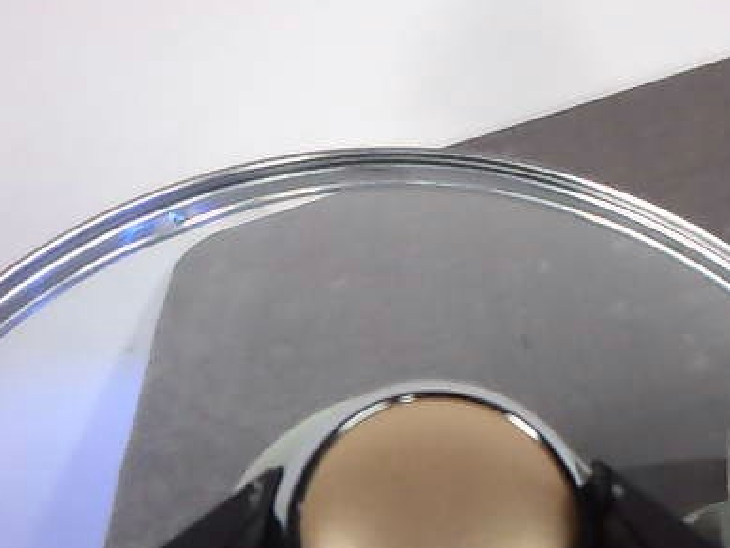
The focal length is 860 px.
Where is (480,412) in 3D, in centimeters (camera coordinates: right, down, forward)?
(1.5, 1.8, 11.3)

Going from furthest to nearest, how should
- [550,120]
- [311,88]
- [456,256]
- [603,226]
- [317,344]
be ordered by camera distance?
[550,120], [311,88], [317,344], [456,256], [603,226]

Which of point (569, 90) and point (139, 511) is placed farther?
point (569, 90)

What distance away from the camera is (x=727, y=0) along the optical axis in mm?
753

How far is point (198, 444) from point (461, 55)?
41.4cm

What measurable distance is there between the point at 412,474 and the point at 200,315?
2.064 feet

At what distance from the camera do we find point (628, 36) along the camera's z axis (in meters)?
0.78

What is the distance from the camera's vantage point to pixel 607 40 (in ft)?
2.56

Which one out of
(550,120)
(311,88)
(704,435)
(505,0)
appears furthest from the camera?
(550,120)

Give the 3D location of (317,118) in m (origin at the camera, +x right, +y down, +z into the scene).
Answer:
(-0.044, -0.147, 0.830)

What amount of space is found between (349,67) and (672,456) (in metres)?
0.48

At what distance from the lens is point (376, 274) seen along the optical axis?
0.67 metres

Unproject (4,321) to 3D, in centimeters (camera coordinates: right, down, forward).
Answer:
(-7.3, 1.0, 18.3)

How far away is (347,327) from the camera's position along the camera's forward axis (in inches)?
26.80

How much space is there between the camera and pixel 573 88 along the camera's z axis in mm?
813

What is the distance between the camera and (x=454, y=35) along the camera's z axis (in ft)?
2.55

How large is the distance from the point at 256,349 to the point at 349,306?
8.5 cm

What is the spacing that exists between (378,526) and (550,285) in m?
0.51

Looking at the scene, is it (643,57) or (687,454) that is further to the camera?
(643,57)

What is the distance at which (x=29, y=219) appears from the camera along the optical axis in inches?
35.07

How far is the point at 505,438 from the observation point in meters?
0.11

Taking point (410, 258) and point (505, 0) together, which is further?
point (505, 0)

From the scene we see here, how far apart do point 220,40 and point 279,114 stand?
3.36 inches
